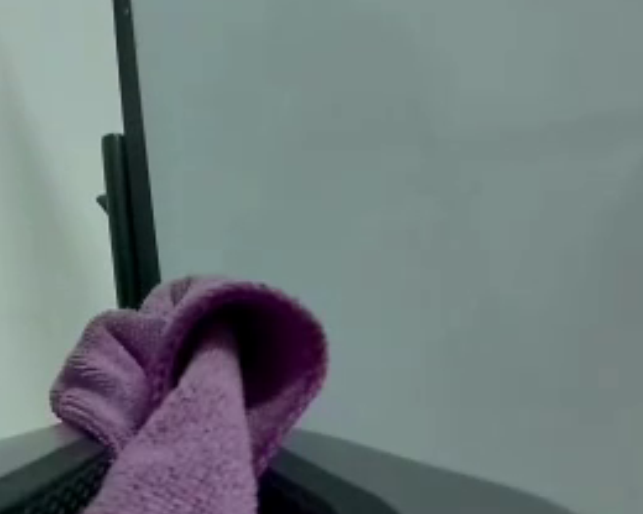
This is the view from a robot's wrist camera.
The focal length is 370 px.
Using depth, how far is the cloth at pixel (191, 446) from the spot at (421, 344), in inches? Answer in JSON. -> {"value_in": 7.4}
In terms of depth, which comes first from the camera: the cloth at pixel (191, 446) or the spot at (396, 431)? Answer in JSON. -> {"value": "cloth at pixel (191, 446)"}
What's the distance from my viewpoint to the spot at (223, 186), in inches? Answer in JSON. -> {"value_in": 10.0}
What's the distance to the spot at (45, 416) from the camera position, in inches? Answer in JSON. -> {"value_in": 19.9}
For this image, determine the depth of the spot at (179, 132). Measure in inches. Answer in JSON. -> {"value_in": 10.2}
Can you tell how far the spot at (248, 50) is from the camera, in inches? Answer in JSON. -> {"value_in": 9.5}
